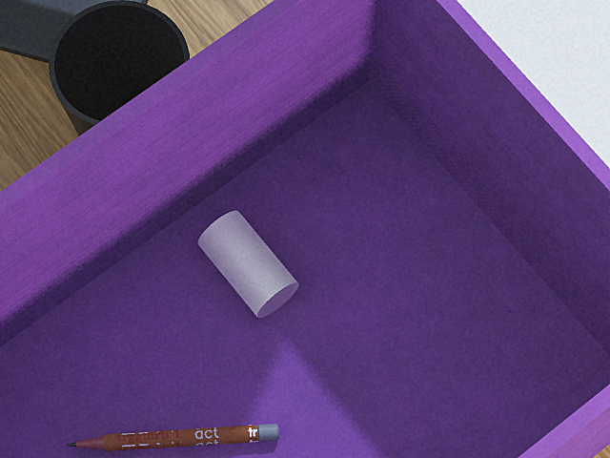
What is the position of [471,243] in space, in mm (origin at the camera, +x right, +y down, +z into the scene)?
(95, 8, 1053)

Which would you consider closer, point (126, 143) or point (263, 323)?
point (126, 143)

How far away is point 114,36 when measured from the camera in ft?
3.321

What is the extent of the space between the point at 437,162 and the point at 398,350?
11.6cm

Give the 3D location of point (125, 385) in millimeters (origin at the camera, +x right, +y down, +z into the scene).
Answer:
(-100, 87, 1021)

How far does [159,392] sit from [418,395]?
144 millimetres

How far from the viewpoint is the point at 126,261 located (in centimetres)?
104.6

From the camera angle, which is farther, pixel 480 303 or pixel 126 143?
pixel 480 303

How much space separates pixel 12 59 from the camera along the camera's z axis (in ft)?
3.584

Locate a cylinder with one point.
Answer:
(248, 263)

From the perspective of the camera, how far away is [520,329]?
103.5 centimetres

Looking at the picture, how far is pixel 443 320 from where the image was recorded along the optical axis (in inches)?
40.81

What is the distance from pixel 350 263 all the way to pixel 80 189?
19.0cm

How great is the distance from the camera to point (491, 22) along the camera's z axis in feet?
7.063

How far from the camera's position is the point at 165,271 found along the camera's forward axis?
3.427 ft

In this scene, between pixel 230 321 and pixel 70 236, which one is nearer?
pixel 70 236

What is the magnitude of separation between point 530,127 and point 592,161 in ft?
0.143

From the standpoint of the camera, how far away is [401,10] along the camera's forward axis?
3.179ft
